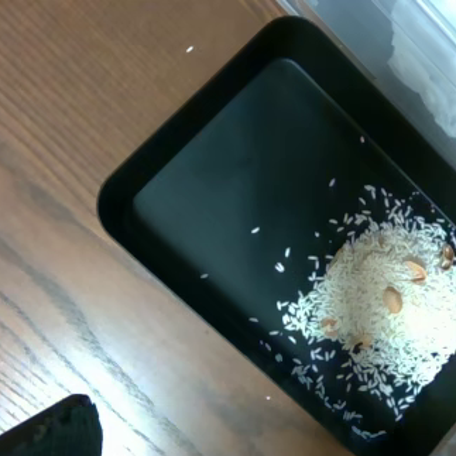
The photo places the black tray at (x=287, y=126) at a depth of thirty-three centimetres.
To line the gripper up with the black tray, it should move one centimetre to the left and one centimetre up.
